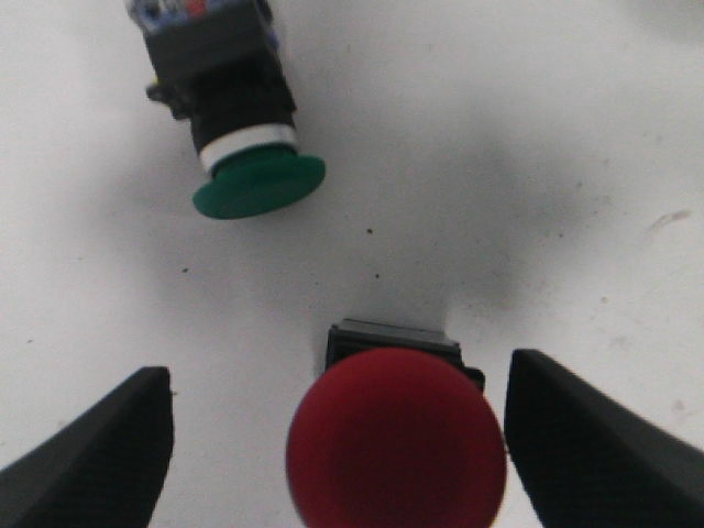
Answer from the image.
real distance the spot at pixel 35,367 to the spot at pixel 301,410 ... 13 cm
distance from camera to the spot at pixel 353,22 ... 18 cm
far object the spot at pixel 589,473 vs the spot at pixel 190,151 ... the spot at pixel 190,151
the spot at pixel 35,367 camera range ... 19 cm
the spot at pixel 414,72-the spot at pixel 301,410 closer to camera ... the spot at pixel 301,410
